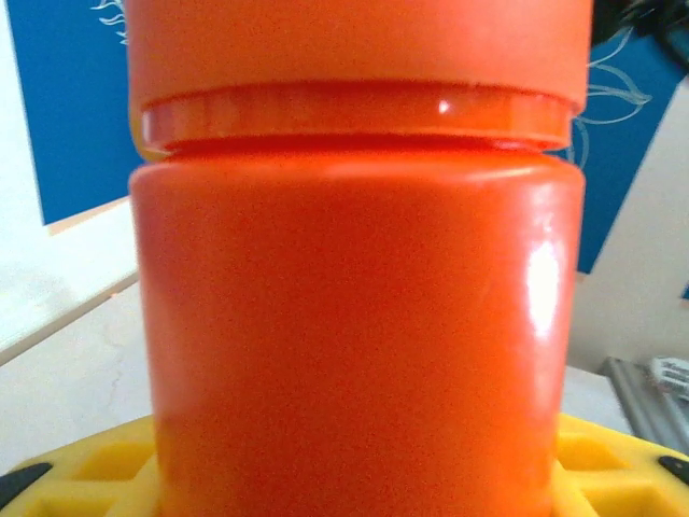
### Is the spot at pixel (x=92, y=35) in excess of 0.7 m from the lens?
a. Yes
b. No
b

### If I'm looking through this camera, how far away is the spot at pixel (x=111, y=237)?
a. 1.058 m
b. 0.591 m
b

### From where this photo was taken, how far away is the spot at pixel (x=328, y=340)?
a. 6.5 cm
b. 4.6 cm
b

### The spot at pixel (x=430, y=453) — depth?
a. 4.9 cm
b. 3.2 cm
a

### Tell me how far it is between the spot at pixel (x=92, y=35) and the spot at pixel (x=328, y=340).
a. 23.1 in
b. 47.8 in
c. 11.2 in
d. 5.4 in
a

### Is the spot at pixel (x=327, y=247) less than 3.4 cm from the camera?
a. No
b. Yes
a

